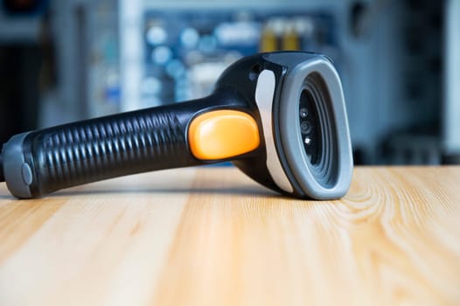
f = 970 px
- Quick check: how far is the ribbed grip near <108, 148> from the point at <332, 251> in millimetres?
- 142 millimetres
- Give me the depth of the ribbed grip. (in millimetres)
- 445 millimetres
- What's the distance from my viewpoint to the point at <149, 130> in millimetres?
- 447 millimetres
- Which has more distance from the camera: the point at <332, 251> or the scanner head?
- The scanner head
